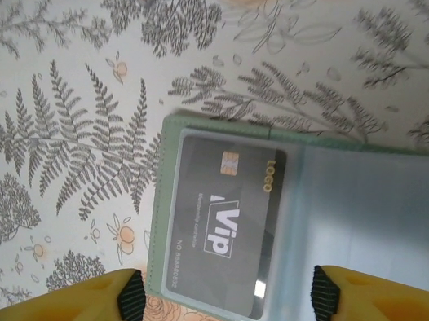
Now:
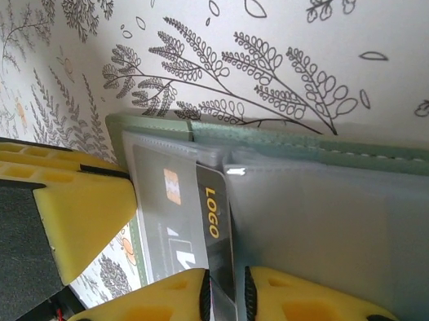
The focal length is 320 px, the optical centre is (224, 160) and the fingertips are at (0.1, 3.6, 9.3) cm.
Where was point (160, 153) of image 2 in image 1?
[224, 141]
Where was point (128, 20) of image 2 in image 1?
[223, 55]
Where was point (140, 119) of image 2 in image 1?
[210, 121]
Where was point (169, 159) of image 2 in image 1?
[233, 145]
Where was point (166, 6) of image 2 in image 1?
[267, 56]
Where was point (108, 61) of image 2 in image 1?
[185, 75]
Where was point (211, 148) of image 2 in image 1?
[286, 143]
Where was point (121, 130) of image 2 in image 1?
[179, 127]
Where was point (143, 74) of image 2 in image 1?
[224, 91]
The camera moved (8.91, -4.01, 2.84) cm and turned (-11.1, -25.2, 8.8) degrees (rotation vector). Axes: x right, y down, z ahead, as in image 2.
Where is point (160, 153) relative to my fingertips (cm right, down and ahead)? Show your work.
In image 1: (224, 141)
Lens distortion: small
Without the rotation = (224, 141) rotated by (11.1, 25.2, -8.8) degrees = (368, 59)
Disparity in x = 368 - 160 = 208 px
Pixels from centre = 368 - 224 = 144 px
Depth = (focal length * move right - pixels from centre * move ahead) / disparity = (320 * 8.91 - 144 * 2.84) / 208 = (2851.2 - 408.96) / 208 = 2442.24 / 208 = 11.7 cm
Right of the camera = (x - centre x) * depth / focal length = (160 - 224) * 11.7 / 320 = -2.3 cm
Down from the camera = (y - centre y) * depth / focal length = (153 - 160) * 11.7 / 320 = -0.3 cm
Offset = (right, down, depth) - fingertips = (-2.3, -0.3, 11.7) - (0.1, 3.6, 9.3) = (-2.4, -3.9, 2.4) cm
Would closing now pinch that exact spot? no
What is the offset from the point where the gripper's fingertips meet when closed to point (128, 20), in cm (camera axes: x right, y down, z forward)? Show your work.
In image 1: (223, 55)
Lens distortion: small
Without the rotation = (223, 55) rotated by (11.1, 25.2, -8.8) degrees = (355, -45)
Disparity in x = 355 - 128 = 227 px
Pixels from centre = 355 - 224 = 131 px
Depth = (focal length * move right - pixels from centre * move ahead) / disparity = (320 * 8.91 - 131 * 2.84) / 227 = (2851.2 - 372.04) / 227 = 2479.16 / 227 = 10.9 cm
Right of the camera = (x - centre x) * depth / focal length = (128 - 224) * 10.9 / 320 = -3.3 cm
Down from the camera = (y - centre y) * depth / focal length = (20 - 160) * 10.9 / 320 = -4.8 cm
Offset = (right, down, depth) - fingertips = (-3.3, -4.8, 10.9) - (0.1, 3.6, 9.3) = (-3.4, -8.4, 1.6) cm
Would closing now pinch that exact spot? no
